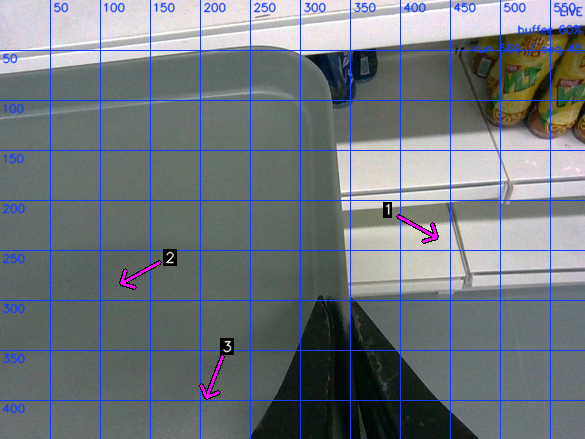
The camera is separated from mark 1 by 0.845 metres.
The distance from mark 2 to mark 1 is 0.818 metres.
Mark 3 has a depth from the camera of 0.099 metres.
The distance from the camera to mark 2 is 0.118 metres.
